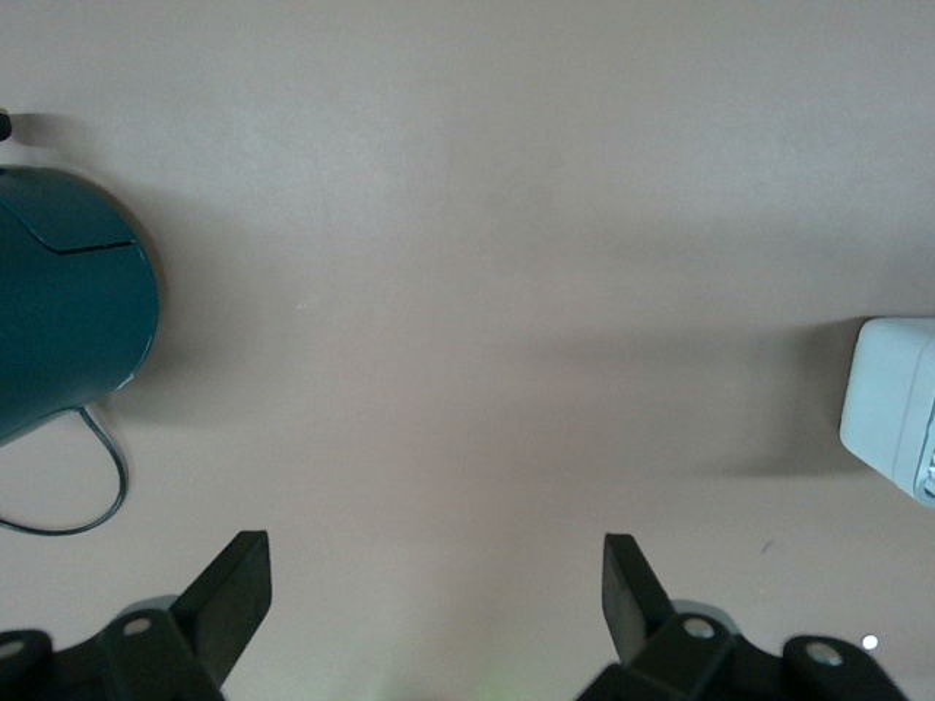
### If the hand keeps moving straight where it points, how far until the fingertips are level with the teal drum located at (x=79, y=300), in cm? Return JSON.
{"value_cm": 28.8}

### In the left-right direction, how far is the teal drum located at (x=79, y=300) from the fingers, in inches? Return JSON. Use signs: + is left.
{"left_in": 11.9}

